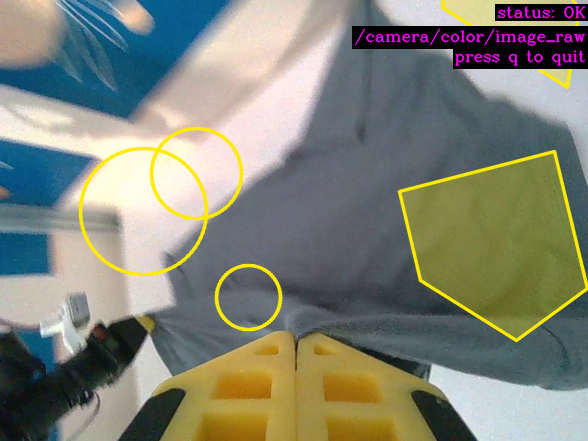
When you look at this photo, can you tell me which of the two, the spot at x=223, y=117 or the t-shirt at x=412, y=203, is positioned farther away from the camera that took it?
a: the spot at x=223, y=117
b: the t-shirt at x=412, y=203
a
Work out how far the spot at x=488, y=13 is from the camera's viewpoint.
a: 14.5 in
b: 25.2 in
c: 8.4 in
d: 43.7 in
a
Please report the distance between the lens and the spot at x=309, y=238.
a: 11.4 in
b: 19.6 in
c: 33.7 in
b
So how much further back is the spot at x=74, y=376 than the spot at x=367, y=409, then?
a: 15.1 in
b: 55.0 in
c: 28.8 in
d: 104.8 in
a
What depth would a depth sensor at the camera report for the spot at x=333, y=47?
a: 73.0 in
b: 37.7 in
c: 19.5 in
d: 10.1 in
c
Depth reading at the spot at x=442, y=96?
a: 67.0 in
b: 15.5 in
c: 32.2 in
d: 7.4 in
b
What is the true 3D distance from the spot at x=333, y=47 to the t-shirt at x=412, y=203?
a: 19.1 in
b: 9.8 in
b
